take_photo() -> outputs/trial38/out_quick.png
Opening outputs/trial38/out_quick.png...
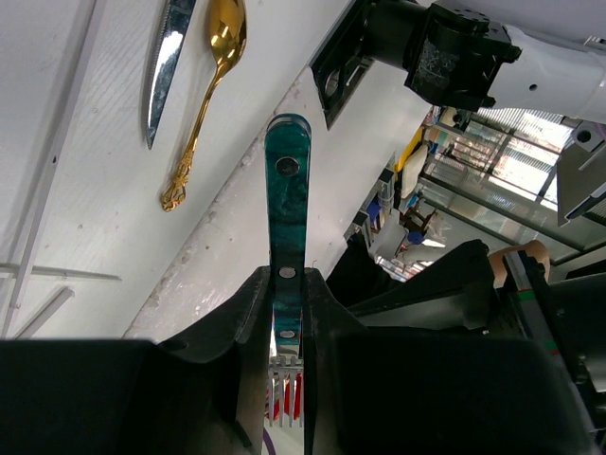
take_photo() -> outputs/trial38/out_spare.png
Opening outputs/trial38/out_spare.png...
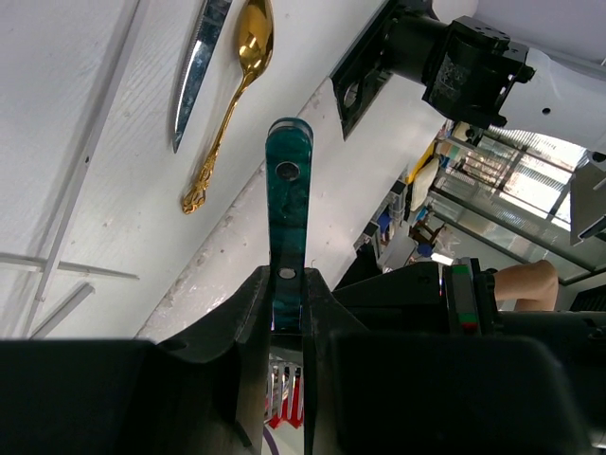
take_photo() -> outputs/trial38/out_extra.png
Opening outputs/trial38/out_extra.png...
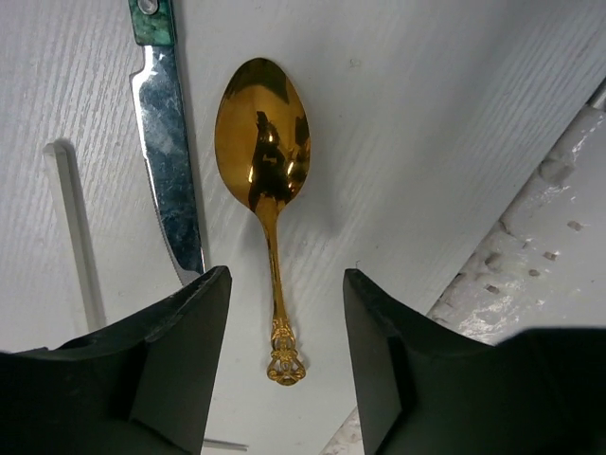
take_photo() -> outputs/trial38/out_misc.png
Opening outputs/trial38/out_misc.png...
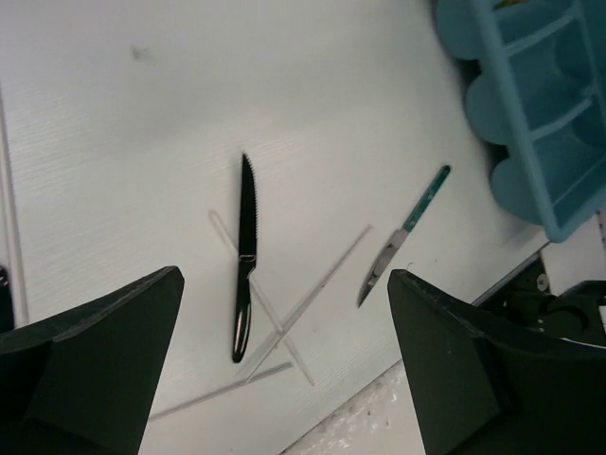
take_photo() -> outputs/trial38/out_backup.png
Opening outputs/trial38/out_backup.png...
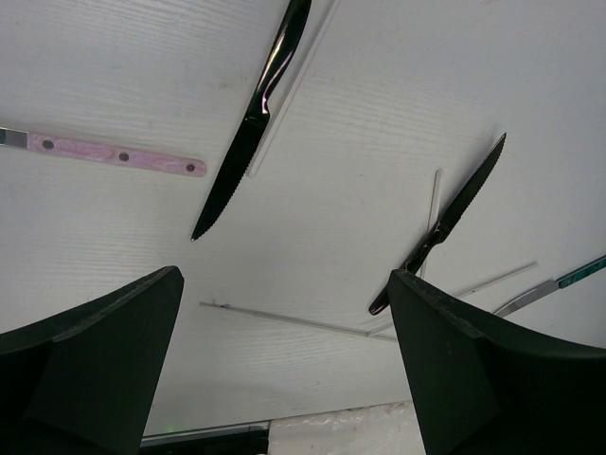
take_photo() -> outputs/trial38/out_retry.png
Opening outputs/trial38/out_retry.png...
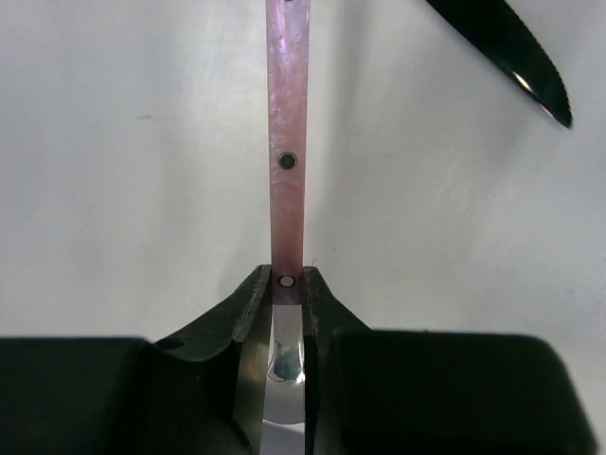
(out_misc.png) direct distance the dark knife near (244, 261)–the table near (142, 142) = 6 inches
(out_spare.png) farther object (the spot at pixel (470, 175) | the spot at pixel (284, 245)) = the spot at pixel (470, 175)
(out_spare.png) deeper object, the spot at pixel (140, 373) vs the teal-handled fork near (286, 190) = the teal-handled fork near (286, 190)
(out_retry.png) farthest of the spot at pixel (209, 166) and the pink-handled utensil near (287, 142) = the spot at pixel (209, 166)
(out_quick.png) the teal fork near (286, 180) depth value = 4 inches
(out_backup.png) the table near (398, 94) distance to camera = 12 inches
